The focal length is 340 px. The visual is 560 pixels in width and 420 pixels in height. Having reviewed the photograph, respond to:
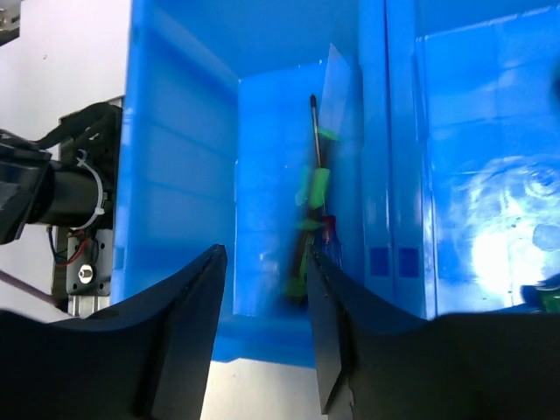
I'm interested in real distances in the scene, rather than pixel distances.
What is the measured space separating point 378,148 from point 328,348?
0.081 metres

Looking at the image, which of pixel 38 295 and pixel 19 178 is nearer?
pixel 19 178

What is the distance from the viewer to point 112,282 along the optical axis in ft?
0.621

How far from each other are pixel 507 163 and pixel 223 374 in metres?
0.257

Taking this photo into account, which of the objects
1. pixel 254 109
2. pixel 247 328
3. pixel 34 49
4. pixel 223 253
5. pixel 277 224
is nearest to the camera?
pixel 223 253

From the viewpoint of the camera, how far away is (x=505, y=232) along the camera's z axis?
20.8 cm

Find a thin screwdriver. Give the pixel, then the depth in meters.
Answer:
(317, 131), 0.264 meters

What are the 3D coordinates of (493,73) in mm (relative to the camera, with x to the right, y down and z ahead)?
(138, -91, 219)

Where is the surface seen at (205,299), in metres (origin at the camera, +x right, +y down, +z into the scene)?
(-0.024, 0.027, 0.110)

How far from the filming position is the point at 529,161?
20.6 centimetres

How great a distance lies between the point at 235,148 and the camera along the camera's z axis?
0.964 ft

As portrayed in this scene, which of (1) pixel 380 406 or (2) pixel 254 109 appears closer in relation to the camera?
(1) pixel 380 406

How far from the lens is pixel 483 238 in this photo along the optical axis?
21.2 cm

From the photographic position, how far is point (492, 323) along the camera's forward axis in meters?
0.034

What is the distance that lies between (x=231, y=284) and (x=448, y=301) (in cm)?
15.9

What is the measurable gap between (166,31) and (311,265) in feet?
0.622

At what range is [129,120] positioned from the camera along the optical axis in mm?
200

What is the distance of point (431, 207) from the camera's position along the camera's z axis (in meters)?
0.226
